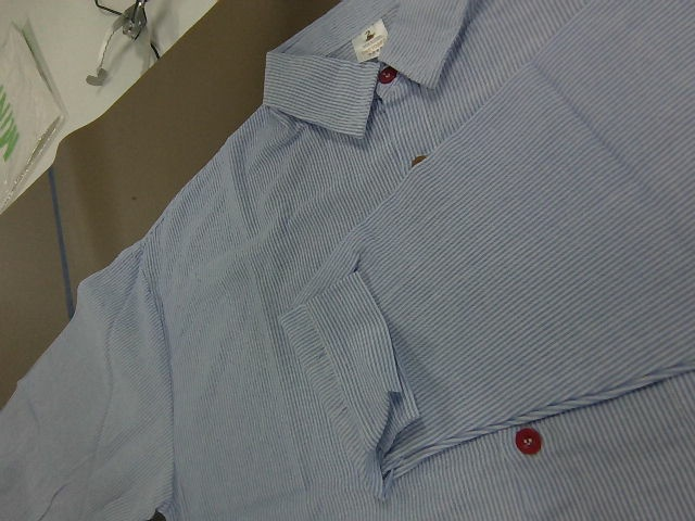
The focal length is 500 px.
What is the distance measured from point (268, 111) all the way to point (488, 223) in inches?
8.07

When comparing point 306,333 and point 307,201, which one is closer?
point 306,333

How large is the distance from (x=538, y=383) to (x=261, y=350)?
192 mm

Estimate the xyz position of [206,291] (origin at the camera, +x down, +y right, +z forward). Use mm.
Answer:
(26, -113, 401)

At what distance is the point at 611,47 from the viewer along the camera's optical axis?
0.868ft

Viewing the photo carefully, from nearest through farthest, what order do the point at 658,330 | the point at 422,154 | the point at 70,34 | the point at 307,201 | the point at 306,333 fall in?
1. the point at 658,330
2. the point at 422,154
3. the point at 306,333
4. the point at 307,201
5. the point at 70,34

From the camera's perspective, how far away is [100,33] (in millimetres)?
746

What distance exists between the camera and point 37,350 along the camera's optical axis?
52.2 centimetres

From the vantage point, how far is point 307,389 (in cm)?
33.6

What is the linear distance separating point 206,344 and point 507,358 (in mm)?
233

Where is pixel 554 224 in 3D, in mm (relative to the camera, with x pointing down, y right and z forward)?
(-18, 109, 267)

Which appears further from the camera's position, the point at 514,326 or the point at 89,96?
the point at 89,96

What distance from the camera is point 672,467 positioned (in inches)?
8.79

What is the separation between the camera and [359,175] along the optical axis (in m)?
0.339

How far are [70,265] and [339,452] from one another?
1.179ft

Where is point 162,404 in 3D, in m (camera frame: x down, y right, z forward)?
(0.118, -0.152, 0.408)

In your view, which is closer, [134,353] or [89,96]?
[134,353]

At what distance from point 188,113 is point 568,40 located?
0.314m

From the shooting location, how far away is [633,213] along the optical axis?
24.7 cm

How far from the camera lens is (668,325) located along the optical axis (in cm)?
23.2

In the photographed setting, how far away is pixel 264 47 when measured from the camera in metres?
0.409

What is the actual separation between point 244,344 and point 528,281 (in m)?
0.208

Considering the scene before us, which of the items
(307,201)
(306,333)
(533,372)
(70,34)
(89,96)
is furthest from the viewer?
(70,34)
